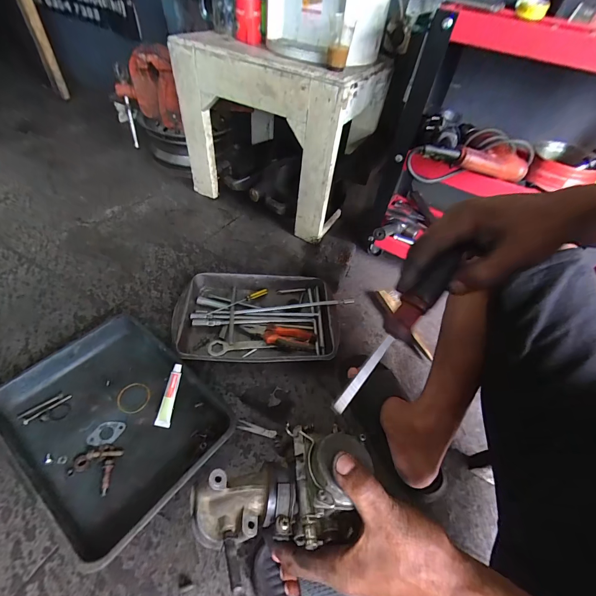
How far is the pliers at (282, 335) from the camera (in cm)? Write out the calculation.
Edges: (240, 327), (316, 338)
Actual size across the view ≈ 17.3 cm
Size in pixels = √((316 − 240)² + (338 − 327)²) = 77 px
Focal length ≈ 300 px
Distance from the camera = focal length × actual size ÷ size in pixels = 300 × 17.3 ÷ 77 = 67.4 cm
